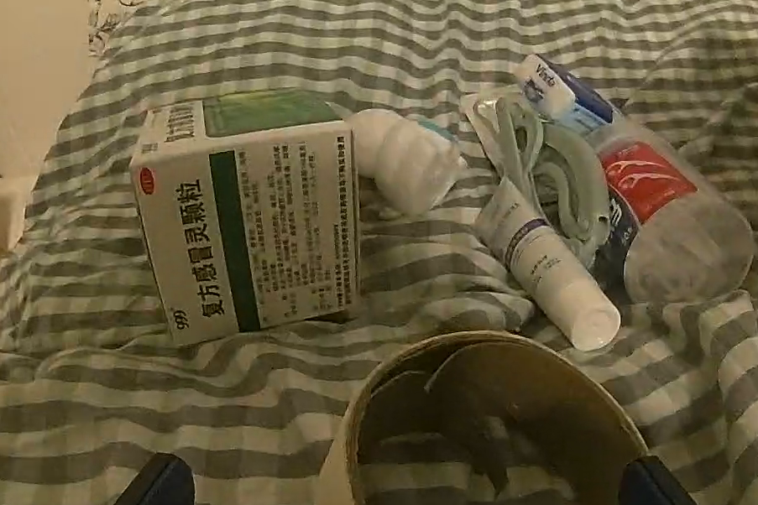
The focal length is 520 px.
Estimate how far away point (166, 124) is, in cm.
17.5
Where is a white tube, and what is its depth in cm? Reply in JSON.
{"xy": [546, 262], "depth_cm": 18.5}
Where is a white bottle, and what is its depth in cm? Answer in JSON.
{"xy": [412, 158], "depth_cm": 23.3}
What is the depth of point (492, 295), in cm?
18.6
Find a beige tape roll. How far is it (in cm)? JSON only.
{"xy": [479, 497], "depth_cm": 13.1}
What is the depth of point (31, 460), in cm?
11.8
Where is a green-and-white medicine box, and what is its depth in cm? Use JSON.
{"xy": [245, 216], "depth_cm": 16.4}
